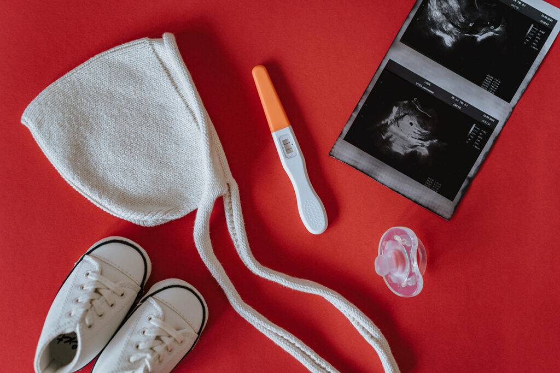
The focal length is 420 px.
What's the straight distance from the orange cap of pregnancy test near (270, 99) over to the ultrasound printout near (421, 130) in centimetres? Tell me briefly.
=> It's about 12 centimeters.
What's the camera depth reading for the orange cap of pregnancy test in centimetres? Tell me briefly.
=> Around 33 centimeters.
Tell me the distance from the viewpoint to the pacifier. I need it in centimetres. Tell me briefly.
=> Its depth is about 32 centimeters.
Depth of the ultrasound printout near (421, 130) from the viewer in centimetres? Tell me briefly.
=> It's roughly 33 centimeters from the lens.
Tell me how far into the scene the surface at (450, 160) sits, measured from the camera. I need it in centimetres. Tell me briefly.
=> Its depth is about 34 centimeters.
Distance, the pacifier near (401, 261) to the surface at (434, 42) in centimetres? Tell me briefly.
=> Close to 18 centimeters.
